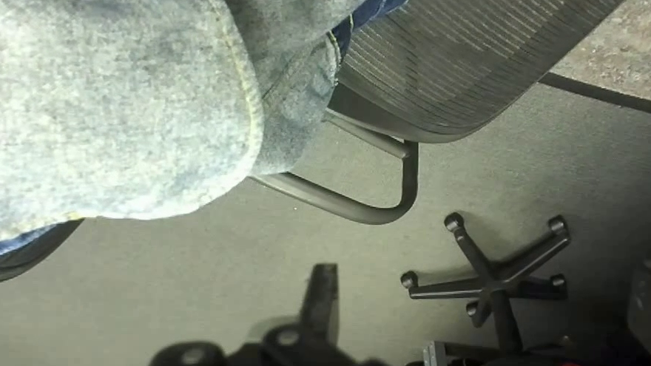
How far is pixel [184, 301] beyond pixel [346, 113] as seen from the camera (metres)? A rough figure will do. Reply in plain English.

by 1.4 meters

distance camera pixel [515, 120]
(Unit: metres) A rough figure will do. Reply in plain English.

Maybe 1.5 meters.

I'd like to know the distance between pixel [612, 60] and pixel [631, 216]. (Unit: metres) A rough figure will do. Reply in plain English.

It comes to 0.7 meters.

